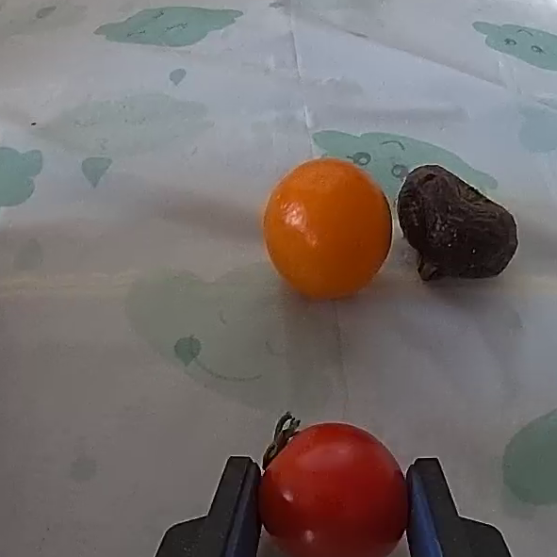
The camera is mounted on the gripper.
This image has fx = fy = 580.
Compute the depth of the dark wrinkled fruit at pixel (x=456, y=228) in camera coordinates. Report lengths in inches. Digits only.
6.1
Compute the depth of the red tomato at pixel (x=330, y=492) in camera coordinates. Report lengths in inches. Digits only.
4.2
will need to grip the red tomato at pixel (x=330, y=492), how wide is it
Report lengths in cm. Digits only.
3.0
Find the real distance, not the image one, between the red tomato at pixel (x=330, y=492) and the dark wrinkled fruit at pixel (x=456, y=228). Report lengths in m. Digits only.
0.083
